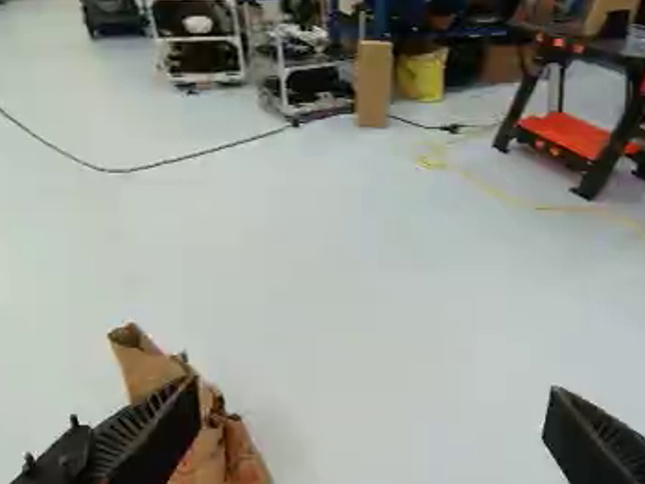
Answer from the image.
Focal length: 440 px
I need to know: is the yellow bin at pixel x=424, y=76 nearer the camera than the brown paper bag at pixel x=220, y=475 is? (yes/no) no
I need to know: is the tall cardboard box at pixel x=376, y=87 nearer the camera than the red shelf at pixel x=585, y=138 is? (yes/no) no
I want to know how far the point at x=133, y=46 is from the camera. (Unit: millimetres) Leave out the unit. 4473
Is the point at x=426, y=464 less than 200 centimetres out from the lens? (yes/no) yes
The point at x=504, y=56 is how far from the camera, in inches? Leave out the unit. 128.6
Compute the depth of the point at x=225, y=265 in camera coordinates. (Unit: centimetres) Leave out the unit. 164.3
